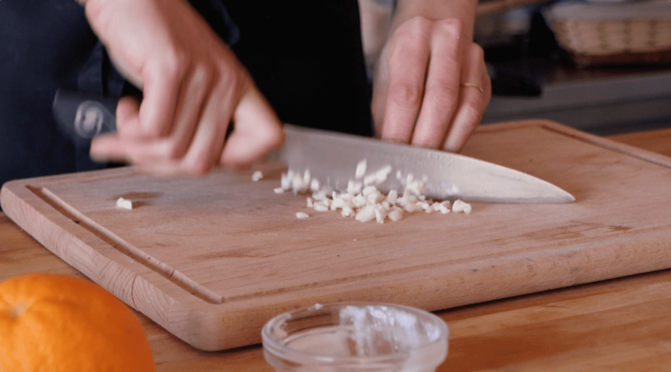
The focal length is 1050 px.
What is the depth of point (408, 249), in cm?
53.8
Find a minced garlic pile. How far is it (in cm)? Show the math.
Location: (367, 196)
Edge pixels: (274, 189), (470, 206)
Size in pixels = √((470 - 274)² + (206 - 189)²) = 197 px
Physical size ≈ 11.4 cm
Distance from the camera = focal length × physical size / size in pixels = 1050 × 11.4 / 197 = 60.8 cm
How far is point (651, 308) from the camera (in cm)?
48.6
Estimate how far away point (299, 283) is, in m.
0.501
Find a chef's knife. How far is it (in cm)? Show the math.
Location: (355, 159)
Edge pixels: (57, 111), (572, 199)
Size in pixels = √((572 - 57)² + (199 - 111)²) = 522 px
Physical size ≈ 31.1 cm
Distance from the camera = focal length × physical size / size in pixels = 1050 × 31.1 / 522 = 62.6 cm
